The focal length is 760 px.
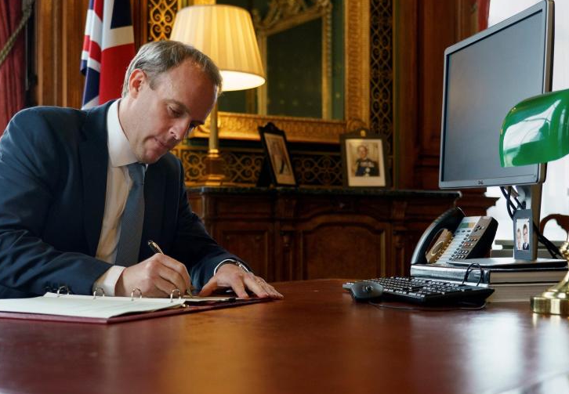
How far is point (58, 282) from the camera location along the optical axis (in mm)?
1608

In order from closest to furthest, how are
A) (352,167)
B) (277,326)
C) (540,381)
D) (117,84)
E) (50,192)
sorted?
(540,381), (277,326), (50,192), (117,84), (352,167)

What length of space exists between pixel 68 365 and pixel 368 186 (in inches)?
137

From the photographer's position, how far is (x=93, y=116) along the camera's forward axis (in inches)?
81.8

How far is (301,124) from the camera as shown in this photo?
4.35 m

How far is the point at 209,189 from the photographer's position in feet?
11.3

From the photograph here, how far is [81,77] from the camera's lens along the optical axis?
3.75 meters

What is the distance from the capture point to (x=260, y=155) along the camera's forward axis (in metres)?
4.23

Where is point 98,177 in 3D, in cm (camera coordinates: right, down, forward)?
(-48, -5, 195)

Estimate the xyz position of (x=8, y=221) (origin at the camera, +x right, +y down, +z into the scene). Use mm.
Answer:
(-630, 55, 1720)

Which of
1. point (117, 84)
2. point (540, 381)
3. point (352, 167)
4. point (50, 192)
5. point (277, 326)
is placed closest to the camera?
point (540, 381)

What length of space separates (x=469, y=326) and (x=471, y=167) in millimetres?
912

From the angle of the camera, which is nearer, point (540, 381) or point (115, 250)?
point (540, 381)

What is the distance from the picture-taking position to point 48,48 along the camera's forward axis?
3723 millimetres

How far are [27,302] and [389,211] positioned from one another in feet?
8.89

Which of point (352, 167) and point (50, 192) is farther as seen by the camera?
point (352, 167)

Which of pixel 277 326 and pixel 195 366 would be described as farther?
pixel 277 326

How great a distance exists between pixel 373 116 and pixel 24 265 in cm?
320

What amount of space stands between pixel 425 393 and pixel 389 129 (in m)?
4.07

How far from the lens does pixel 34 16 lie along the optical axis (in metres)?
3.73

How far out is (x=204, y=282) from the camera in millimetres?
1983

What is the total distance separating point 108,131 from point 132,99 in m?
0.11

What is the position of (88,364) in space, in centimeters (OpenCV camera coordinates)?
(-20, 17, 77)
